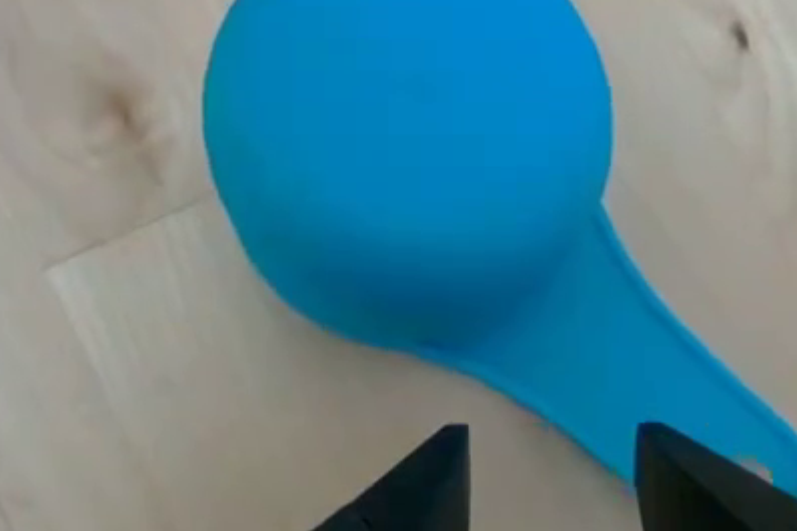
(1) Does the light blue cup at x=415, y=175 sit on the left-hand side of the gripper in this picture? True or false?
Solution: True
